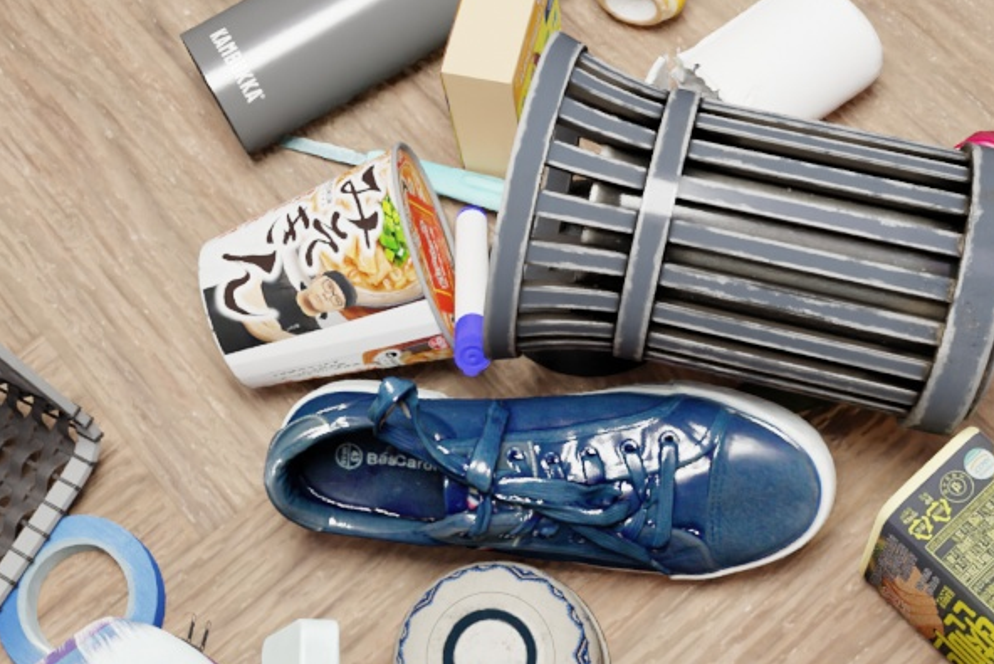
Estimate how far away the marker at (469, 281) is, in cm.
84.3
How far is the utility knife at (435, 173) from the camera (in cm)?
91.6
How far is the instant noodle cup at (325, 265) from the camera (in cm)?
84.8
